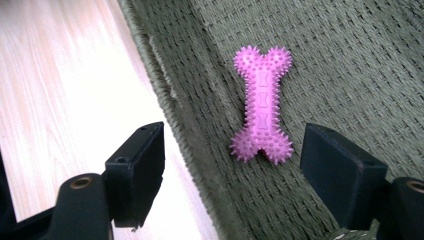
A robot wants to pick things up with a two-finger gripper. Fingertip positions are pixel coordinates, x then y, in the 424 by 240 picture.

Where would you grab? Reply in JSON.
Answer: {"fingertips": [[235, 107], [287, 107]]}

